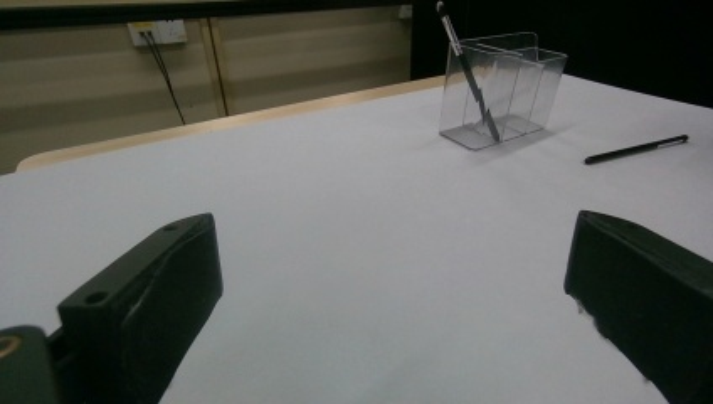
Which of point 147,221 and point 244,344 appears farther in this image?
point 147,221

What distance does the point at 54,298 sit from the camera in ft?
0.717

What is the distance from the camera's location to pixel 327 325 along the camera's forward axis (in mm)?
204

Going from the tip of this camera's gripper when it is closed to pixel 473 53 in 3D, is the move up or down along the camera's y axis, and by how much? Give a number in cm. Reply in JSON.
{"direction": "up", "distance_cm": 15.2}

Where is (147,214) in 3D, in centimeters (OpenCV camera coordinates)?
(-16.7, 1.0, 29.0)

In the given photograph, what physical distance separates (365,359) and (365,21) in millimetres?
1661

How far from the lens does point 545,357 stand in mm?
188

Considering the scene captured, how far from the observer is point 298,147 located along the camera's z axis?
39.3 centimetres

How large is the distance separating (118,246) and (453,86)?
335 mm

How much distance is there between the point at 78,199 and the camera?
0.306 metres

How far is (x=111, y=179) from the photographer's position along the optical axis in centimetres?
33.4

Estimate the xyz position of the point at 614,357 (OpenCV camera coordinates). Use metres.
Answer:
(0.134, 0.081, 0.188)

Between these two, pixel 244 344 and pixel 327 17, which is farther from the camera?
pixel 327 17

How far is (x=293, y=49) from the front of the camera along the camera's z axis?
1.487m

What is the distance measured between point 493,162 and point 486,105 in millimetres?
57

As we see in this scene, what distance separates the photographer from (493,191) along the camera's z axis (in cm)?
32.5

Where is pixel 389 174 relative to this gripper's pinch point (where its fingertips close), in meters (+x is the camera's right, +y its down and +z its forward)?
(0.021, -0.034, 0.234)

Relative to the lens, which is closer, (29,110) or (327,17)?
(29,110)

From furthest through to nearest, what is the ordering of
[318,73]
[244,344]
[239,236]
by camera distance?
[318,73]
[239,236]
[244,344]

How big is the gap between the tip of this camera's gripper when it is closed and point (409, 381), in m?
0.103

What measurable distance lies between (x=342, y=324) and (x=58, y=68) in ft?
4.468

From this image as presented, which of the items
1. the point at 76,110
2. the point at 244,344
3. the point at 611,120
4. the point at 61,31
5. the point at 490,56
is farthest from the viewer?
the point at 76,110

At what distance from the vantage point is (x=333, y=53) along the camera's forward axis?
1586mm

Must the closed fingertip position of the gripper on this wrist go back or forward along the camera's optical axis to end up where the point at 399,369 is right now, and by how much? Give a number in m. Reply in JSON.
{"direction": "forward", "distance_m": 0.070}

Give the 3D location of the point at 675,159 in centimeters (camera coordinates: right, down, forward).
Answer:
(33.2, -4.5, 37.8)

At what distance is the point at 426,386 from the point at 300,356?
2.56 inches

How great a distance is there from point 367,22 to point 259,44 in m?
0.502
